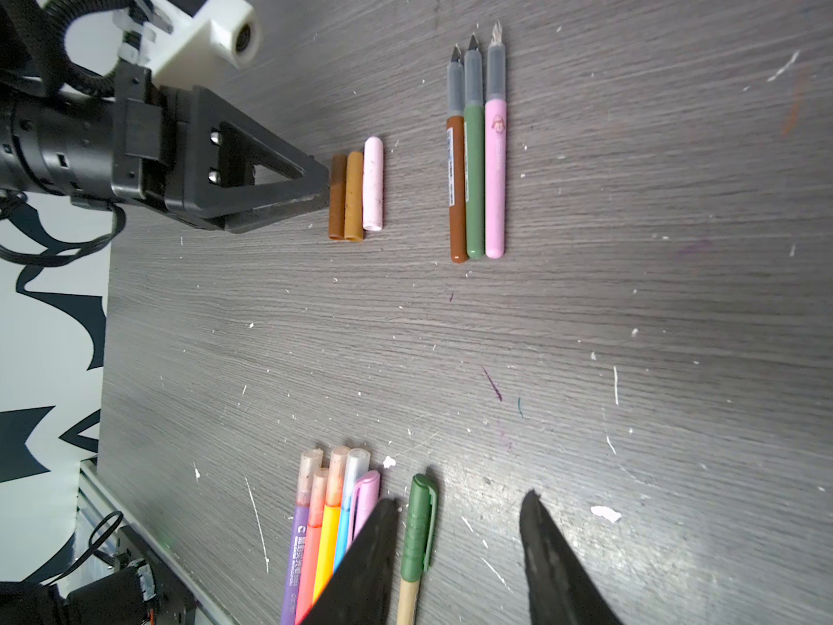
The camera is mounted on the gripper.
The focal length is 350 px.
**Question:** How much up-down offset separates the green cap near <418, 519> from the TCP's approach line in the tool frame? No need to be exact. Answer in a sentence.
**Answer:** Measured in the wrist cam image, the green cap near <418, 519>'s vertical distance from the end effector's aim line is 108 mm down.

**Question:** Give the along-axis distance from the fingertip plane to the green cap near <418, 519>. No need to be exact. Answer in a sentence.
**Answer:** Looking down the gripper's axis, the fingertips are behind the green cap near <418, 519> by 74 mm.

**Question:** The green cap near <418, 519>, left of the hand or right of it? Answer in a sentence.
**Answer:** In this image, the green cap near <418, 519> sits on the gripper's left.

